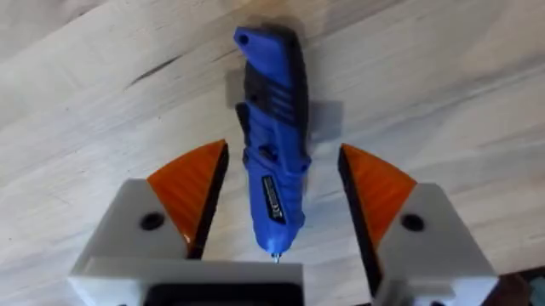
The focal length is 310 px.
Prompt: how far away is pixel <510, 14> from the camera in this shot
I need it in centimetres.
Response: Somewhere near 23.0 centimetres.

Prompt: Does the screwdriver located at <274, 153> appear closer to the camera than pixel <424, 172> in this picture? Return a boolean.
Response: True

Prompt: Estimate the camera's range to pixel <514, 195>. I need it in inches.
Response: Close to 11.7 inches.

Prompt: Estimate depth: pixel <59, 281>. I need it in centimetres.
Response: Depth: 40.4 centimetres.

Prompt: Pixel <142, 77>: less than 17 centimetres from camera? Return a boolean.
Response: False

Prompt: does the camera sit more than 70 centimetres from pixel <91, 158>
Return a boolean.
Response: False

